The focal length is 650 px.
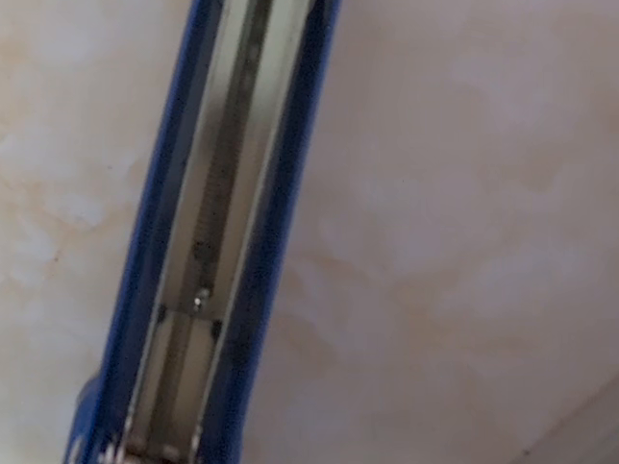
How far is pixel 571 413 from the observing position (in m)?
0.139

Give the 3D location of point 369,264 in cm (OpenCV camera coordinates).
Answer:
(1.0, 0.6, 13.1)

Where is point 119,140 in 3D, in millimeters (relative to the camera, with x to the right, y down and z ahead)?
(-38, -17, 122)

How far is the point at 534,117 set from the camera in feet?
0.443

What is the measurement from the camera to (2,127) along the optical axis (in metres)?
0.118

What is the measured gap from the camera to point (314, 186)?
129mm

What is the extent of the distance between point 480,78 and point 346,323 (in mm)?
51

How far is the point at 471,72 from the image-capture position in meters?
0.132

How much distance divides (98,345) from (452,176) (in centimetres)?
7.5

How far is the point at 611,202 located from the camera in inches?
5.44

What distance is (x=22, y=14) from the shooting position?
0.117 metres

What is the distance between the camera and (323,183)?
129mm

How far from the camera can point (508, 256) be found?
136mm

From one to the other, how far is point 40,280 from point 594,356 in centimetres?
10.7

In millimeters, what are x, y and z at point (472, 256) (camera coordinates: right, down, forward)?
(29, 4, 135)
